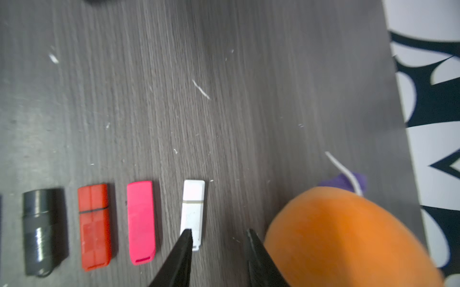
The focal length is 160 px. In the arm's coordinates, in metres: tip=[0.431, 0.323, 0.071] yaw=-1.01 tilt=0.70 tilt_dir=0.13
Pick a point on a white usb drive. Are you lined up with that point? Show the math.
White usb drive: at (194, 186)
Spot straight below the gripper: (205, 216)
Gap right in the image ≈ -0.010 m
Gap up in the image ≈ 0.024 m
Image right, in the arm's axes = (cos(yaw), sin(yaw)) = (cos(-1.01), sin(-1.01)) = (0.532, -0.847)
Image up, in the arm's axes = (-sin(yaw), cos(yaw)) = (0.847, 0.532)
Move = gap right × image right + gap up × image up = -0.010 × (0.532, -0.847) + 0.024 × (0.847, 0.532) = (0.015, 0.021) m
Goal = tip + move = (0.431, 0.323) + (0.015, 0.021) = (0.446, 0.344) m
Distance to move = √(0.015² + 0.021²) = 0.026 m
Lined up (within 0.02 m)? 0.026 ≥ 0.02, so no
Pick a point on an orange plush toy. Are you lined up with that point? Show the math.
Orange plush toy: at (336, 242)
Spot straight below the gripper: (205, 216)
Gap right in the image ≈ 0.061 m
Gap up in the image ≈ -0.001 m
Image right, in the arm's axes = (cos(yaw), sin(yaw)) = (cos(-1.01), sin(-1.01)) = (0.532, -0.847)
Image up, in the arm's axes = (-sin(yaw), cos(yaw)) = (0.847, 0.532)
Move = gap right × image right + gap up × image up = 0.061 × (0.532, -0.847) + (-0.001) × (0.847, 0.532) = (0.032, -0.052) m
Goal = tip + move = (0.431, 0.323) + (0.032, -0.052) = (0.463, 0.271) m
Distance to move = √(0.032² + (-0.052)²) = 0.061 m
Lined up (within 0.02 m)? 0.061 ≥ 0.02, so no
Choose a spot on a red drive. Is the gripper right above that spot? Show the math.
Red drive: at (93, 197)
Spot straight below the gripper: (205, 216)
Gap right in the image ≈ -0.082 m
Gap up in the image ≈ 0.017 m
Image right, in the arm's axes = (cos(yaw), sin(yaw)) = (cos(-1.01), sin(-1.01)) = (0.532, -0.847)
Image up, in the arm's axes = (-sin(yaw), cos(yaw)) = (0.847, 0.532)
Move = gap right × image right + gap up × image up = -0.082 × (0.532, -0.847) + 0.017 × (0.847, 0.532) = (-0.029, 0.078) m
Goal = tip + move = (0.431, 0.323) + (-0.029, 0.078) = (0.402, 0.401) m
Distance to move = √((-0.029)² + 0.078²) = 0.083 m
Lined up (within 0.02 m)? 0.083 ≥ 0.02, so no
